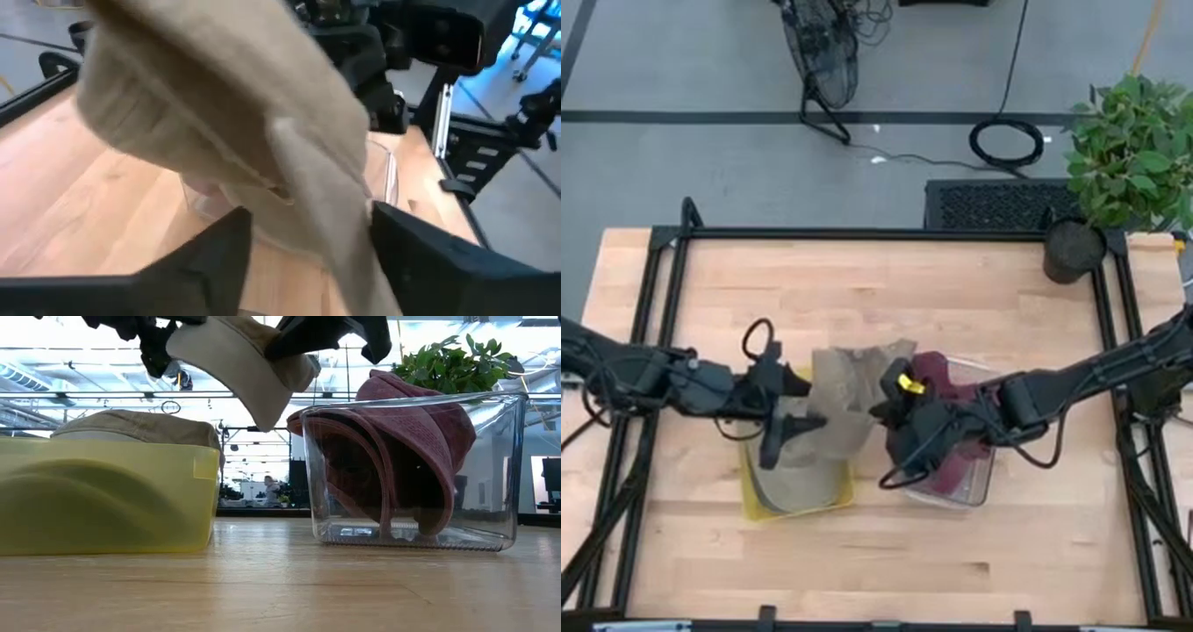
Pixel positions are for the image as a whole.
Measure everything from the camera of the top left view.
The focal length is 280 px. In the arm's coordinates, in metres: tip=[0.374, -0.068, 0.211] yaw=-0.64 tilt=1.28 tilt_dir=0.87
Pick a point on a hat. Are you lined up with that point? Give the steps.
Hat: at (228, 131)
Going straight down, the gripper lands at: (309, 210)
Error right in the image ≈ -0.035 m
Error up in the image ≈ 0.014 m
Image right, in the arm's axes = (cos(yaw), sin(yaw)) = (cos(-0.64), sin(-0.64)) = (0.802, -0.597)
Image up, in the arm's axes = (-sin(yaw), cos(yaw)) = (0.597, 0.802)
Move = error right × image right + error up × image up = -0.035 × (0.802, -0.597) + 0.014 × (0.597, 0.802) = (-0.020, 0.032) m
Target = tip + move = (0.374, -0.068) + (-0.020, 0.032) = (0.354, -0.036) m
Length of the move = √((-0.020)² + 0.032²) = 0.038 m
Lined up (within 0.02 m)? 0.038 ≥ 0.02, so no
